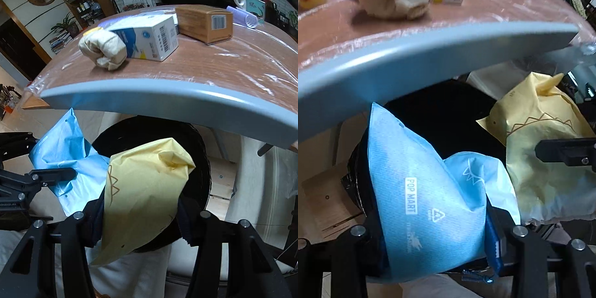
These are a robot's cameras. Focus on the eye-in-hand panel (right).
- more remote of the blue POP MART bag at <420, 193> and the yellow bag at <527, 164>: The yellow bag
- the spot at pixel <403, 161> camera distance: 0.088 m
- estimated depth of the round table at <342, 39>: 0.101 m
- the spot at pixel <583, 50> depth (from camera): 0.241 m
- distance camera to the spot at pixel <468, 251>: 0.081 m
- depth at the spot at pixel <408, 26>: 0.118 m
